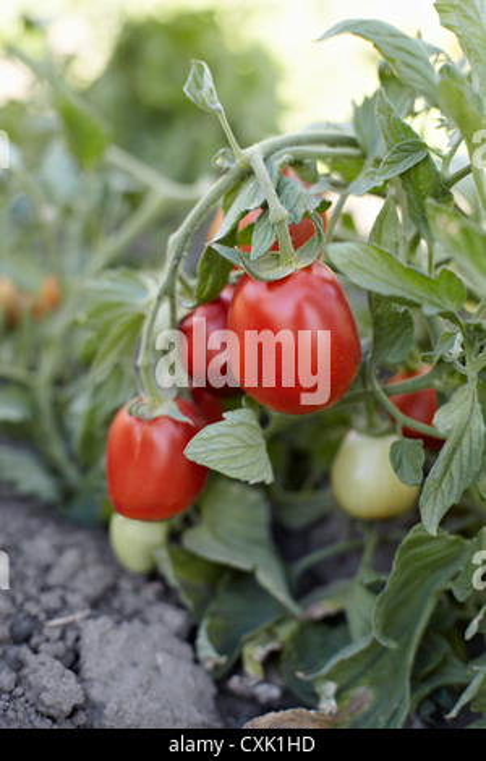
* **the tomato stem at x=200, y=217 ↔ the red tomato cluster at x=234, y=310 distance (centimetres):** 4.9
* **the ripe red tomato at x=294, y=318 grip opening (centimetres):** 5.3
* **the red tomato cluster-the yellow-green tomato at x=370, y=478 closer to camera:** red tomato cluster
